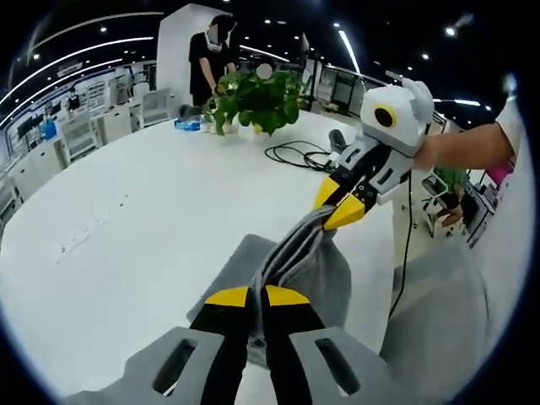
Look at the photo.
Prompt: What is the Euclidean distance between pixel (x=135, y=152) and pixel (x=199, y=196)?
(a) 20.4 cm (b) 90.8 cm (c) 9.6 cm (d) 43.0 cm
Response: (d) 43.0 cm

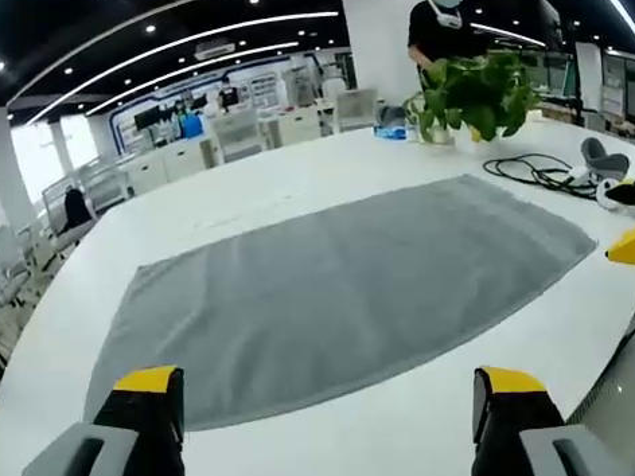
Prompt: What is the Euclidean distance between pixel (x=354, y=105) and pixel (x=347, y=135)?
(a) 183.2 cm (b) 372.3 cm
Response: (a) 183.2 cm

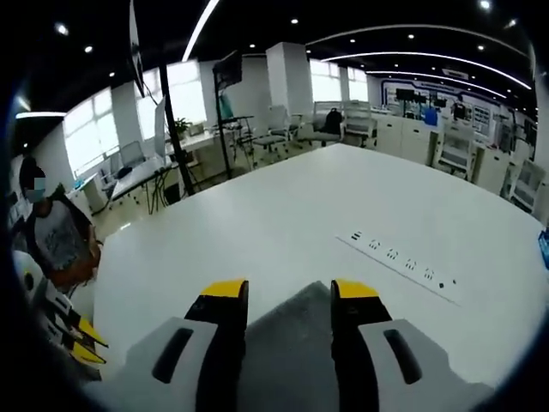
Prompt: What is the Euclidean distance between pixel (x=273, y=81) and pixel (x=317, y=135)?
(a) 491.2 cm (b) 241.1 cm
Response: (b) 241.1 cm

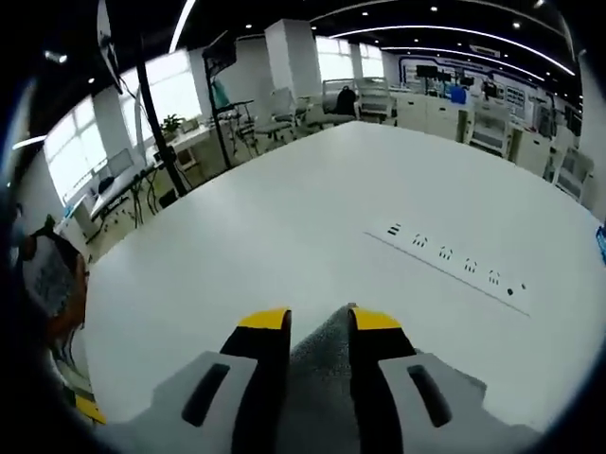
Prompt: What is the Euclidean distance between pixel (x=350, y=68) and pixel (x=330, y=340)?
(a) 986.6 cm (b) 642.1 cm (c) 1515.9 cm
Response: (b) 642.1 cm

